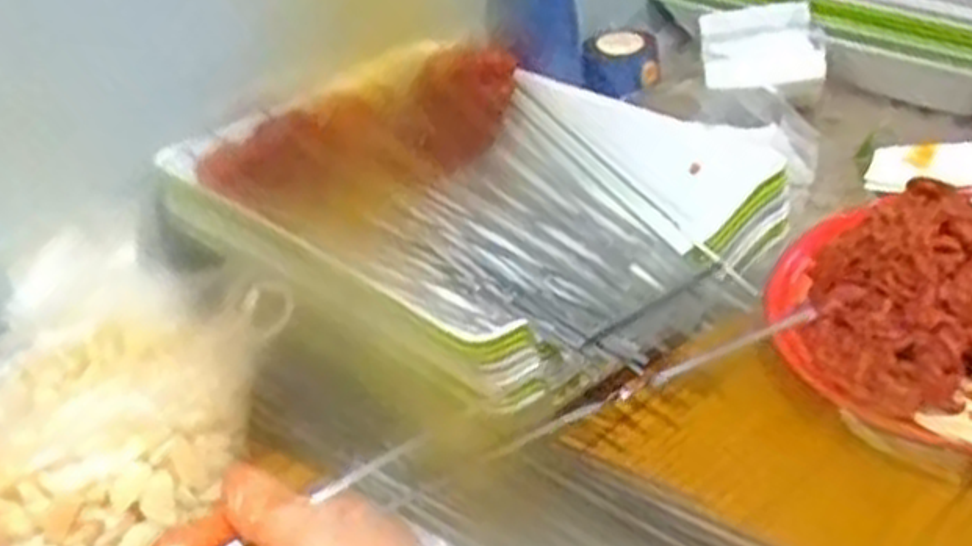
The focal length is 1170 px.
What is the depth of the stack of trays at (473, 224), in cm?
79.8
